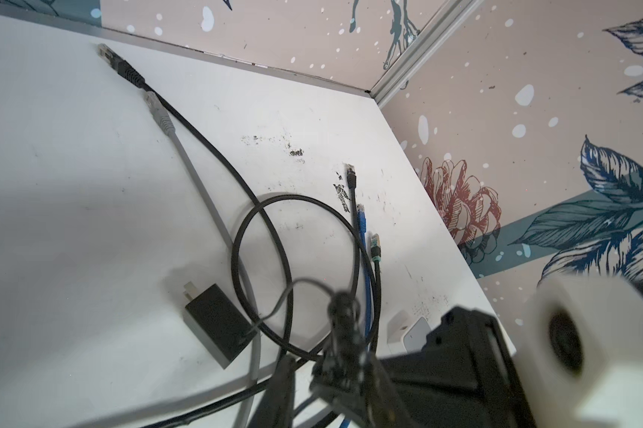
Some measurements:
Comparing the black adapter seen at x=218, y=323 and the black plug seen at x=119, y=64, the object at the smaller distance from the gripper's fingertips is the black adapter.
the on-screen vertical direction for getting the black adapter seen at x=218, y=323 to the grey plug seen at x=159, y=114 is up
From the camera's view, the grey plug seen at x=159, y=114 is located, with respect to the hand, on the left.
